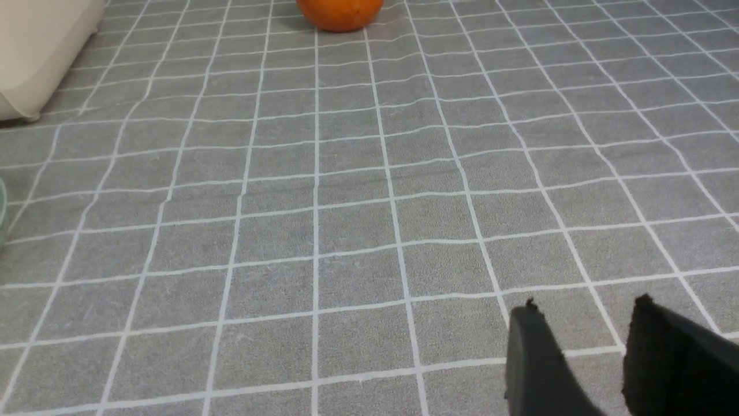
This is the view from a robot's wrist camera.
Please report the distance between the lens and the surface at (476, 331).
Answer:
25.6 centimetres.
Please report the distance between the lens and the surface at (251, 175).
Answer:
36.1 centimetres.
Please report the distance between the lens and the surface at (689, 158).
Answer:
34.3 centimetres.
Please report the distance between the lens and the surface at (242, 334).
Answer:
26.3 centimetres.
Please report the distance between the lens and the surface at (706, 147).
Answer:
35.0 centimetres.
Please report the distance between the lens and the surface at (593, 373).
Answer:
23.6 centimetres.
